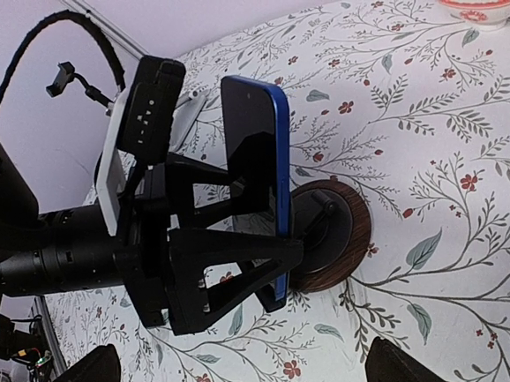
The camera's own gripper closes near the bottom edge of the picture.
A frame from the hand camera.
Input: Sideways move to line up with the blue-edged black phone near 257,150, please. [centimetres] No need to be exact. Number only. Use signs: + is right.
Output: 1
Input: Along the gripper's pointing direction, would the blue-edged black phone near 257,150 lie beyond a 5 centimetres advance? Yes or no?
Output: Yes
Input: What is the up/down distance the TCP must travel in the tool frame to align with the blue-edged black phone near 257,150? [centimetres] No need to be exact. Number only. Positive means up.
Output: 5
